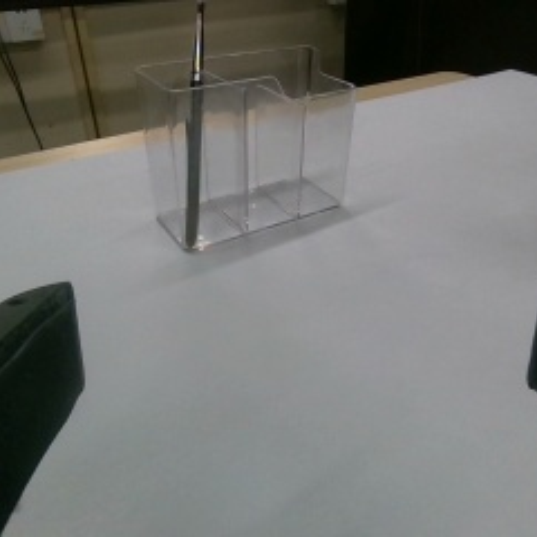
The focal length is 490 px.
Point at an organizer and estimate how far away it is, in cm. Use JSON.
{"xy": [271, 108], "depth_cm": 28.0}
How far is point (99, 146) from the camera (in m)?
0.511
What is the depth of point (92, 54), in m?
1.402
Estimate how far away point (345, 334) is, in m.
0.249
